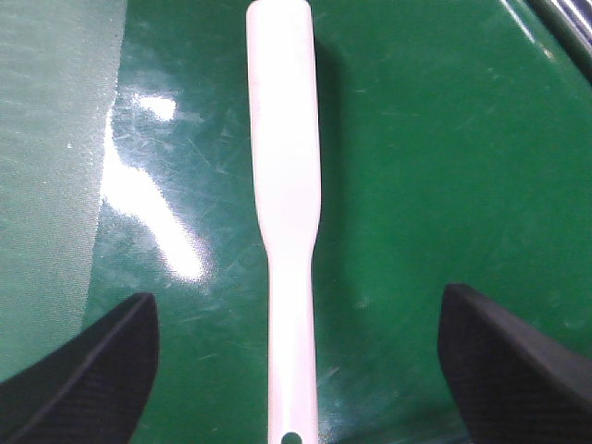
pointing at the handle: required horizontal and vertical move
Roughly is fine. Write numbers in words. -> left by one centimetre, up by six centimetres
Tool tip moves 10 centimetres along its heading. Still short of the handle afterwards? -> yes
